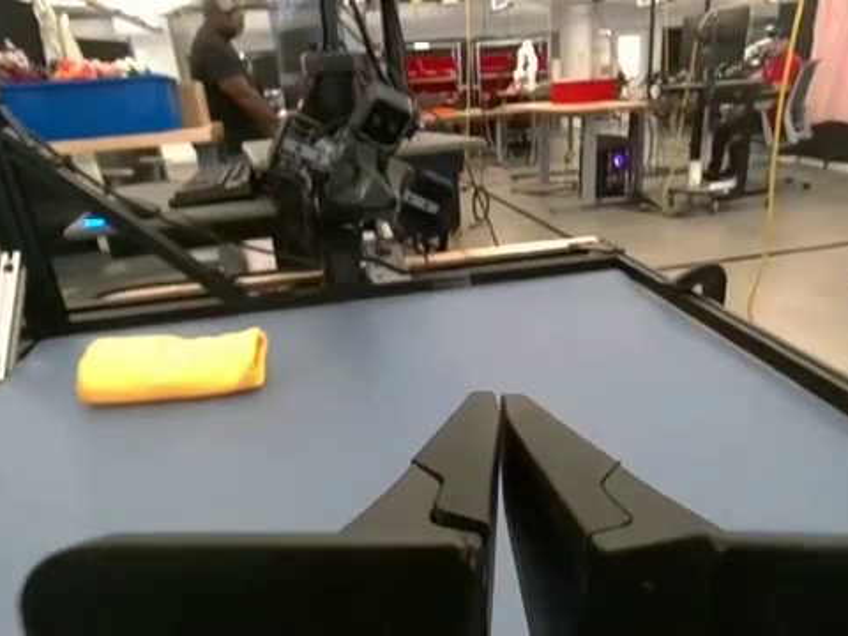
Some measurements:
In real life, the towel at (140, 370) is about 15.4 cm long.
In this image, the depth of the towel at (140, 370) is roughly 48.2 cm.
